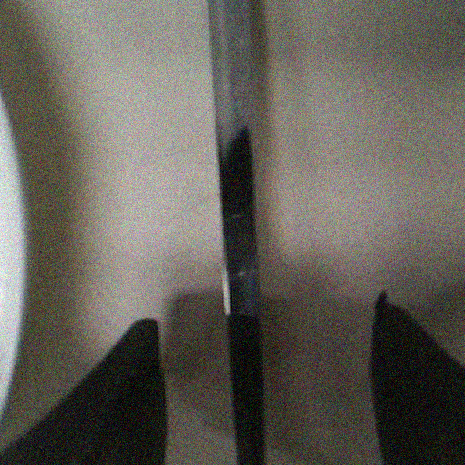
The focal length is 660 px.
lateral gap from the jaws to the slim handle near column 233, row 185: 0.8 cm to the left
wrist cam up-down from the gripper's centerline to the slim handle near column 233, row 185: 2.4 cm up
